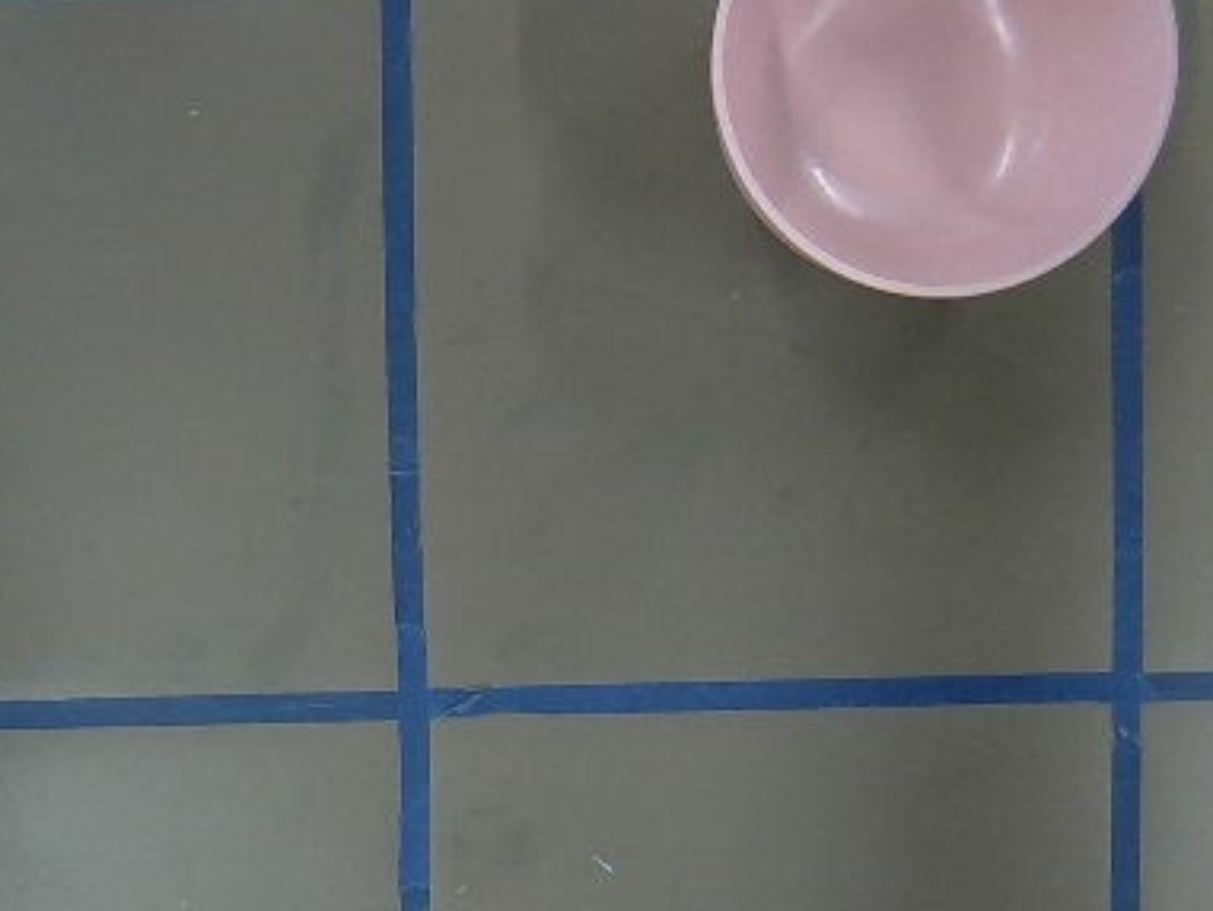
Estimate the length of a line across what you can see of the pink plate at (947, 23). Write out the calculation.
True span ~ 13.6 cm
Edge pixels: (711, 58), (1176, 58)
Span in pixels = 1176 - 711 = 465 px
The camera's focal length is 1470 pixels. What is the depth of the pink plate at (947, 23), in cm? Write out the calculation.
Depth = focal length * true span / span in pixels = 1470 * 13.6 / 465 = 43.0 cm
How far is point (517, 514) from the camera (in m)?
0.49
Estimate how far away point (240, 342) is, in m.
0.48
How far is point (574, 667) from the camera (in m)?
0.49
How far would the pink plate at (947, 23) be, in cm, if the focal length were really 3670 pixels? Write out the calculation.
Depth = focal length * true span / span in pixels = 3670 * 13.6 / 465 = 107.3 cm
